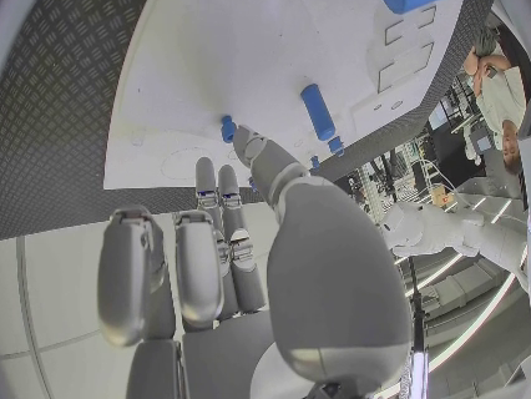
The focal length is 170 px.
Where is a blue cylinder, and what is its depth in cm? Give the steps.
Pixel: (324, 129)
Endpoints: (307, 86), (329, 137)
Span in pixels = sqrt((329 - 307)^2 + (137 - 86)^2) = 56 px
Real span ≈ 4.3 cm
Depth = focal length * real span / span in pixels = 170 * 4.3 / 56 = 13.1 cm
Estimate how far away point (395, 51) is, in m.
0.10
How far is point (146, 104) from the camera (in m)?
0.09
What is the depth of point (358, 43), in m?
0.10
